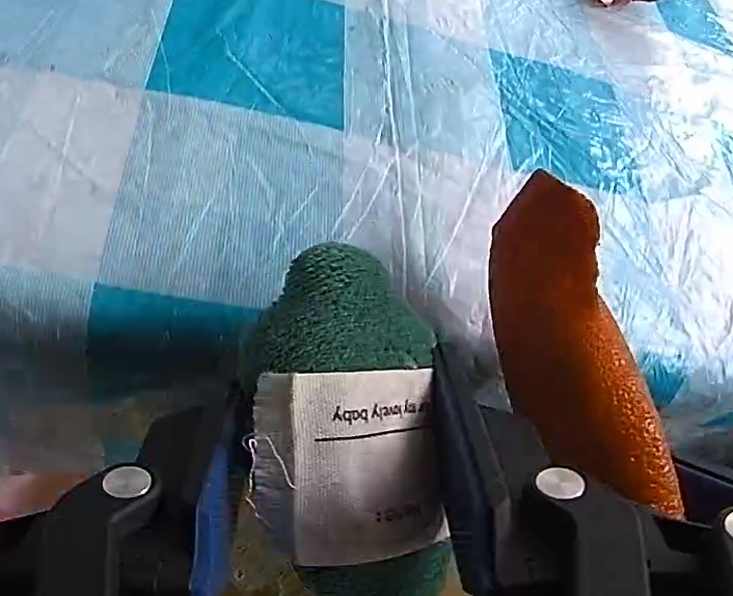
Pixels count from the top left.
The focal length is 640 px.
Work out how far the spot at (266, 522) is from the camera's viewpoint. 0.095 m
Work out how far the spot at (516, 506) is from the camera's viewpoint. 0.081 m
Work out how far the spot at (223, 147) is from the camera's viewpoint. 0.152 m
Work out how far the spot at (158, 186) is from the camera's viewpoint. 0.142 m
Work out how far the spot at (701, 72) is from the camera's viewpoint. 0.256 m
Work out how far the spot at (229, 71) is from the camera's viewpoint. 0.164 m
